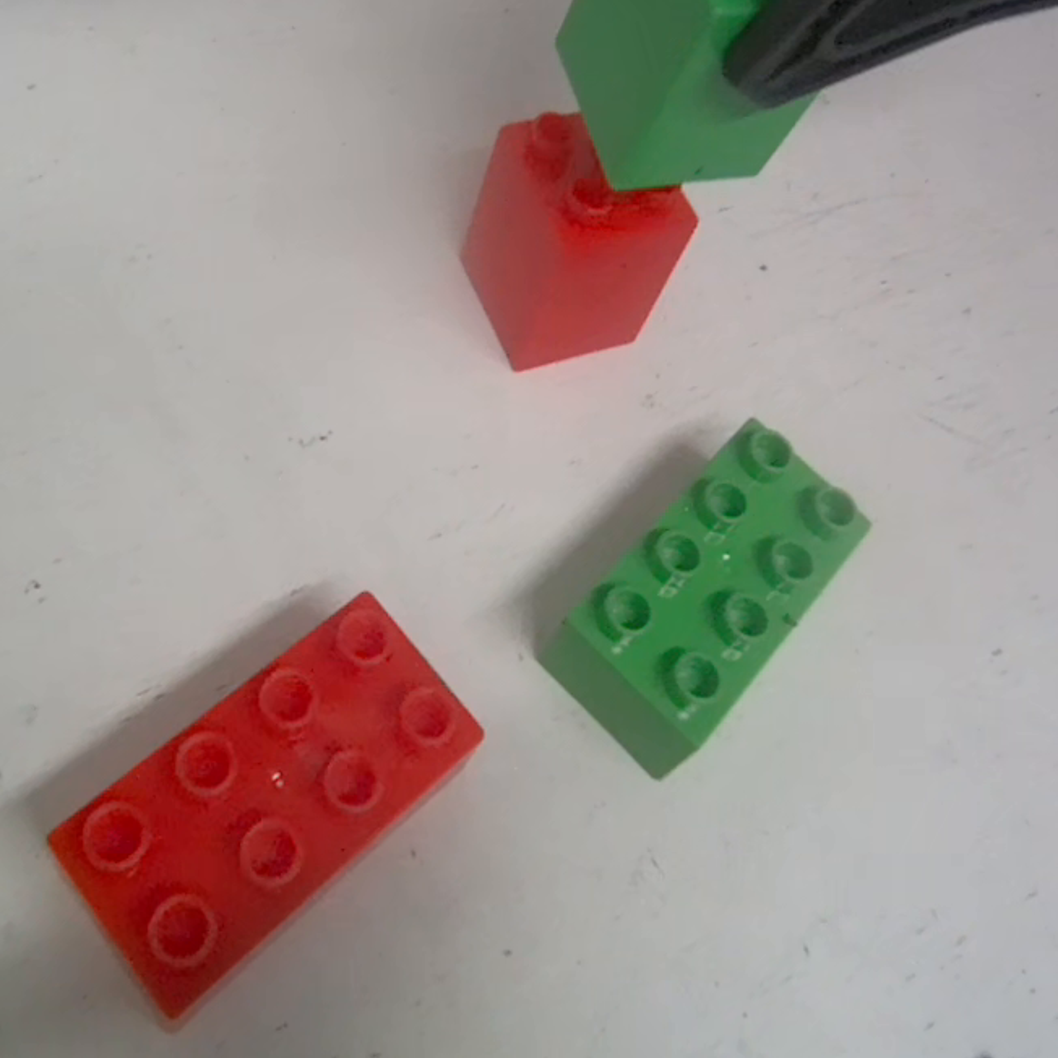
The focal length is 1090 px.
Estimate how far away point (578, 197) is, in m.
0.211
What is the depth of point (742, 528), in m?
0.208
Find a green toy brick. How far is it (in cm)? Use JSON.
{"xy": [679, 627], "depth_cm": 19.7}
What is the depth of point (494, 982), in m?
0.183
